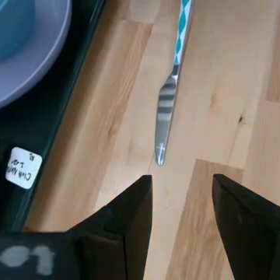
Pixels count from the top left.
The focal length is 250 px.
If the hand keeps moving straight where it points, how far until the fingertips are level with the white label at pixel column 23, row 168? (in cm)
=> 14.6 centimeters.
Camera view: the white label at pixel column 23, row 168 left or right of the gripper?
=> Left.
